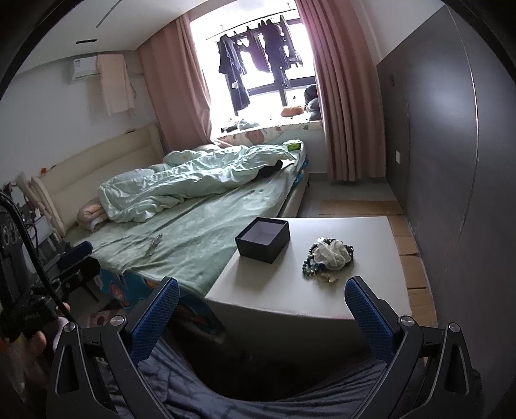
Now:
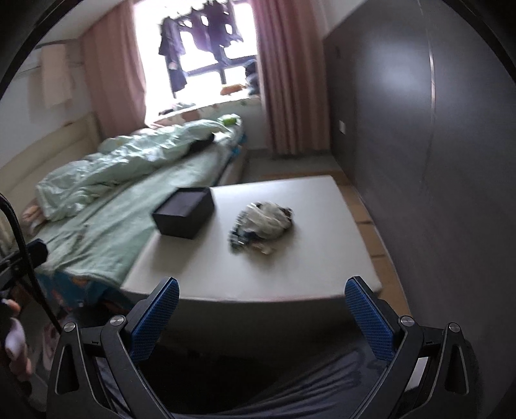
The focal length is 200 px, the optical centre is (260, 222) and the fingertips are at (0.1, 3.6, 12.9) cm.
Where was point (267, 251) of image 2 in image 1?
[332, 280]
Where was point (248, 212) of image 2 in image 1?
[319, 247]
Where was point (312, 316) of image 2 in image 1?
[359, 333]
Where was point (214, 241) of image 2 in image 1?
[289, 267]
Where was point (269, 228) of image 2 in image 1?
[335, 262]
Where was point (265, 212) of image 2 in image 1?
[333, 248]
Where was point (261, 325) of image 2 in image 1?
[319, 336]
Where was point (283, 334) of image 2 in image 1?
[334, 345]
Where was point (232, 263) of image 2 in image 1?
[304, 286]
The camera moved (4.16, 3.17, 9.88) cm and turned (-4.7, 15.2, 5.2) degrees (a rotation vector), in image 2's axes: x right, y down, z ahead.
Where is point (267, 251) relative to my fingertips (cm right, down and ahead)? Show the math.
In image 1: (332, 280)
Lens distortion: too large to triangulate
Depth ~ 33.5 cm
Right of the camera = (x - centre x) * depth / focal length = (267 - 260) * 33.5 / 200 = 1.2 cm
Down from the camera = (y - centre y) * depth / focal length = (251 - 222) * 33.5 / 200 = 4.9 cm
Offset = (right, down, depth) - fingertips = (1.2, 4.9, 33.5) - (0.1, 3.6, 12.9) = (1.1, 1.3, 20.6) cm
Between the fingers? no
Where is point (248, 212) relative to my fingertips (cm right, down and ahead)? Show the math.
In image 1: (319, 247)
Lens distortion: too large to triangulate
Depth ~ 36.8 cm
Right of the camera = (x - centre x) * depth / focal length = (248 - 260) * 36.8 / 200 = -2.2 cm
Down from the camera = (y - centre y) * depth / focal length = (212 - 222) * 36.8 / 200 = -1.8 cm
Offset = (right, down, depth) - fingertips = (-2.2, -1.8, 36.8) - (0.1, 3.6, 12.9) = (-2.3, -5.4, 23.9) cm
Between the fingers? no
